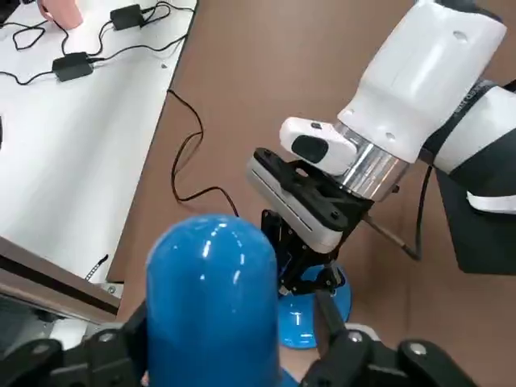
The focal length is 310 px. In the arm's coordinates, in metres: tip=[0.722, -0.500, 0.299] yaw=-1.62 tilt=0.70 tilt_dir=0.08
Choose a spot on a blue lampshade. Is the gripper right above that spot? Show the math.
Blue lampshade: at (212, 290)
Going straight down, the gripper lands at: (242, 299)
Offset right in the image ≈ -0.003 m
Offset up in the image ≈ -0.010 m (measured parallel to the ground, though from here the point appears above the landing spot)
Image right, in the arm's axes = (cos(yaw), sin(yaw)) = (cos(-1.62), sin(-1.62)) = (-0.049, -0.999)
Image up, in the arm's axes = (-sin(yaw), cos(yaw)) = (0.999, -0.049)
Move = offset right × image right + offset up × image up = -0.003 × (-0.049, -0.999) + (-0.010) × (0.999, -0.049) = (-0.010, 0.003) m
Goal = tip + move = (0.722, -0.500) + (-0.010, 0.003) = (0.712, -0.497) m
Distance to move = √((-0.010)² + 0.003²) = 0.010 m
Lined up (within 0.02 m)? 0.010 < 0.02, so yes
